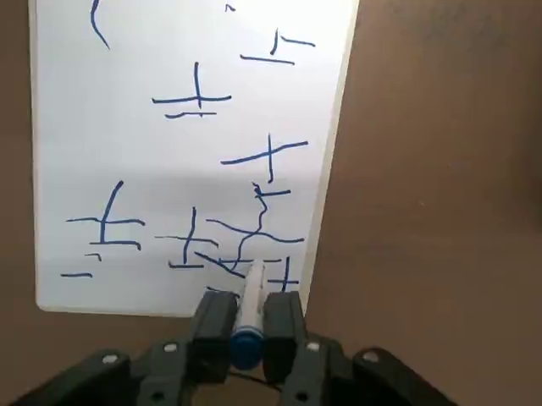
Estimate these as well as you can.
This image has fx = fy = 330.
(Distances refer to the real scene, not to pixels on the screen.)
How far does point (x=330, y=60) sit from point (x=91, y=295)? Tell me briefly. The estimated distance from point (x=330, y=60) to point (x=91, y=295) is 26.8 centimetres.
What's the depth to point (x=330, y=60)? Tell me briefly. The distance between the lens and point (x=330, y=60) is 24.9 centimetres.
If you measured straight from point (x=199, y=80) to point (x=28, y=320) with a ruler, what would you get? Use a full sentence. The segment joining point (x=199, y=80) and point (x=28, y=320) has a length of 23.7 centimetres.
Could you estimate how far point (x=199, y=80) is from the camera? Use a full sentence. From the viewpoint of this photo, point (x=199, y=80) is 23.9 centimetres away.
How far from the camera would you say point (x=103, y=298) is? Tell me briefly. The camera sees point (x=103, y=298) at a depth of 26.8 centimetres.
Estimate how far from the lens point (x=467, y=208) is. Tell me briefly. The camera sees point (x=467, y=208) at a depth of 29.8 centimetres.
